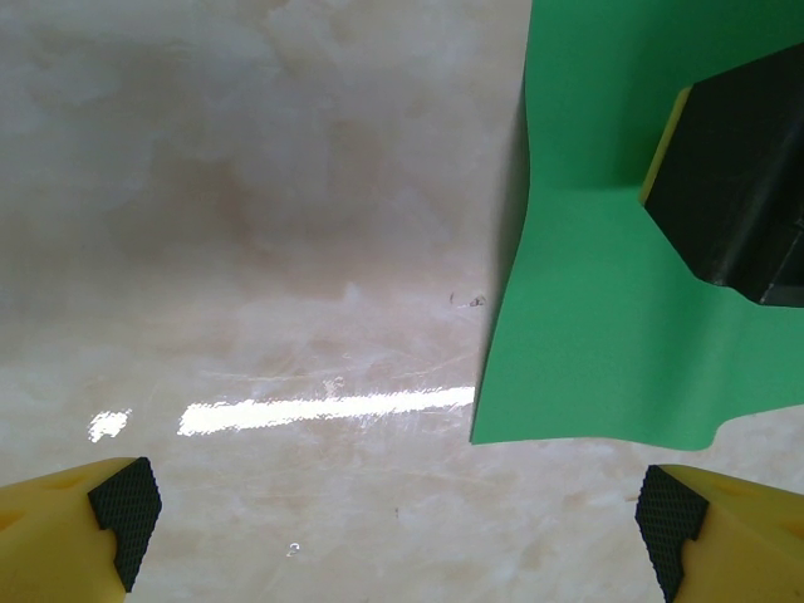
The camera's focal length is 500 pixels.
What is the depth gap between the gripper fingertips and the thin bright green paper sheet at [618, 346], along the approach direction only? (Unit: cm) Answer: About 9.8 centimetres along the axis.
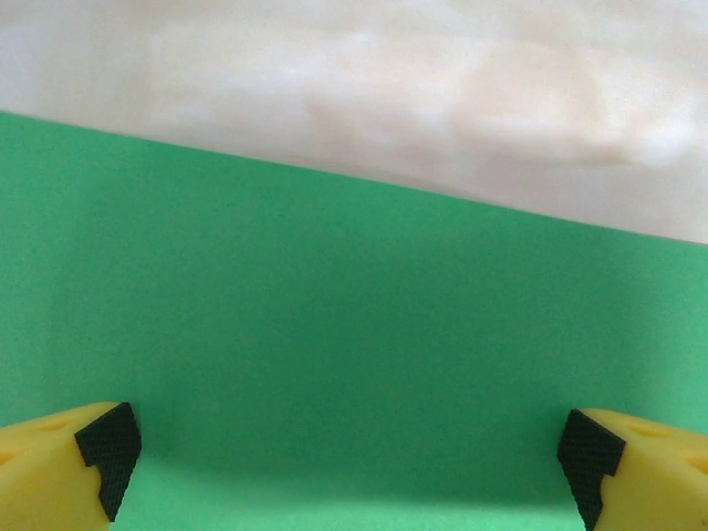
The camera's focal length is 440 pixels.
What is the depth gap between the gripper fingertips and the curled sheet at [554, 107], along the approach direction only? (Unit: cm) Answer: About 2.2 centimetres along the axis.
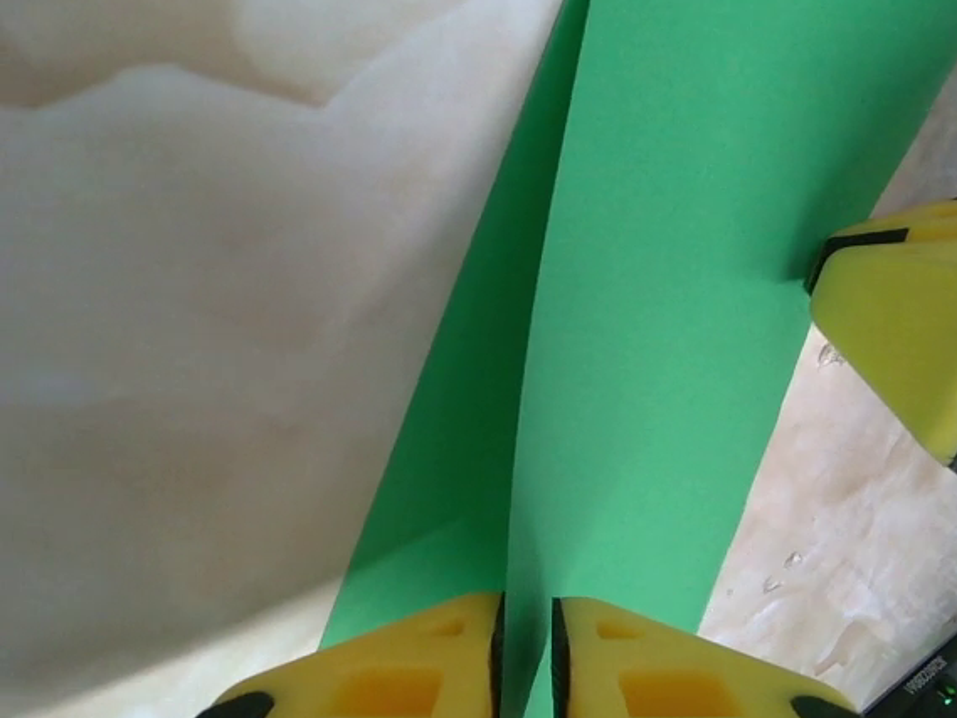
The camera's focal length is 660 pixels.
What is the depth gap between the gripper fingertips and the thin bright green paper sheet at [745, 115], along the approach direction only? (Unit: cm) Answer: About 5.2 centimetres along the axis.
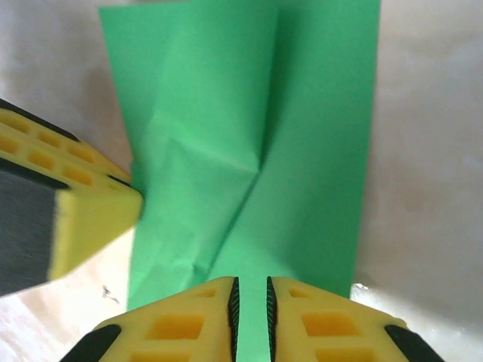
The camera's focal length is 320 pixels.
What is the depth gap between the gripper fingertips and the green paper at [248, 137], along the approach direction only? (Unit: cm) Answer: About 2.9 centimetres along the axis.
